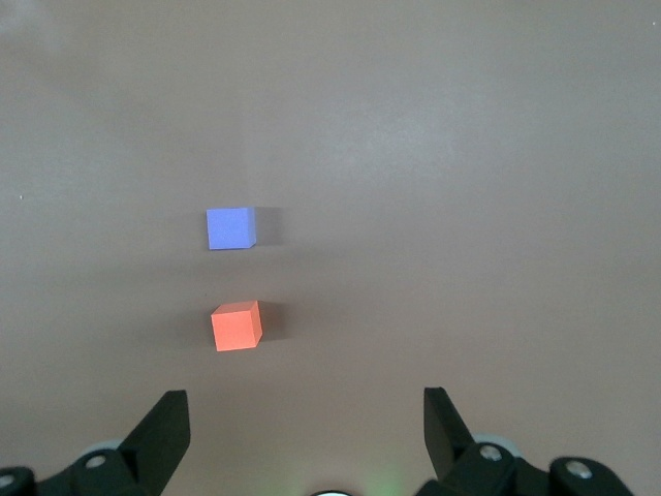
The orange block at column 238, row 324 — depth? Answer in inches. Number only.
24
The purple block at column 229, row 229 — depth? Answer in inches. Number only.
23
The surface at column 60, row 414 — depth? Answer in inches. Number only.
28
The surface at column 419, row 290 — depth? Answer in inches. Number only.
26
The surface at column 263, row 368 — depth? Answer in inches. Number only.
27
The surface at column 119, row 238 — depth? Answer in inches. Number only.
26
